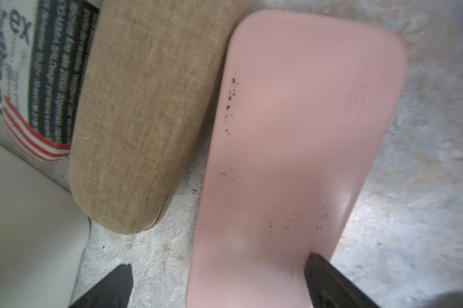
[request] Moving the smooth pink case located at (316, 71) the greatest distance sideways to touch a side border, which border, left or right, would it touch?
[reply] left
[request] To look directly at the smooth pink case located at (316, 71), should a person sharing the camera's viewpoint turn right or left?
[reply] right
